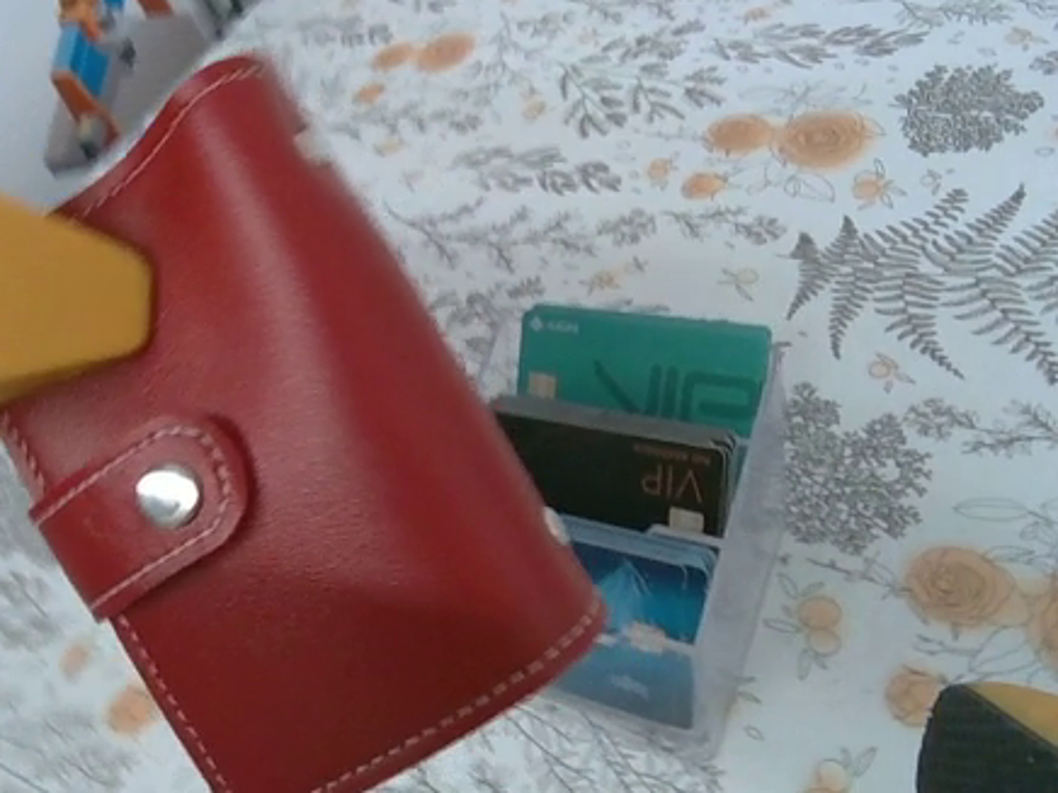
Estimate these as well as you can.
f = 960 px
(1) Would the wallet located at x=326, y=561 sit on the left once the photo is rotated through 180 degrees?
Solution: no
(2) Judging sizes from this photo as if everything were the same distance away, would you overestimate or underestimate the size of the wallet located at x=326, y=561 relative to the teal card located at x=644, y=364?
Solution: overestimate
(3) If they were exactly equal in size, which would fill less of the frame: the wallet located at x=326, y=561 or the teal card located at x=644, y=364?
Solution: the teal card
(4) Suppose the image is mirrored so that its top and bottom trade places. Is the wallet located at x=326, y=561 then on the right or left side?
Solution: left
